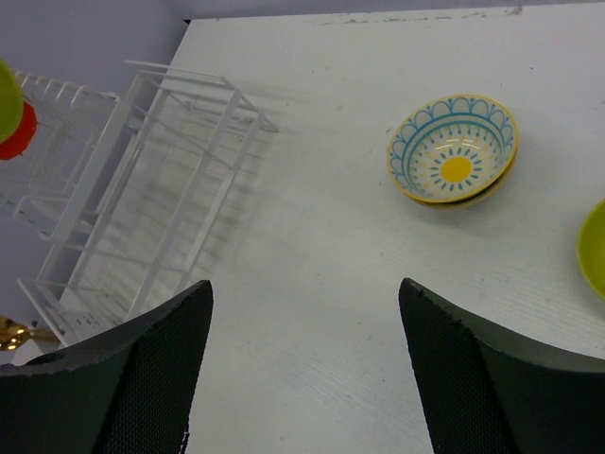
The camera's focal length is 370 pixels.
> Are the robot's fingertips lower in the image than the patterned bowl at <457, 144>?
yes
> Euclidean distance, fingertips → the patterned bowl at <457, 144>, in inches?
12.9 in
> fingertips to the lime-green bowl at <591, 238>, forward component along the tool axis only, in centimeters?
11.2 cm
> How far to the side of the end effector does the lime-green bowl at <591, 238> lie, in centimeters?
right: 23.8 cm
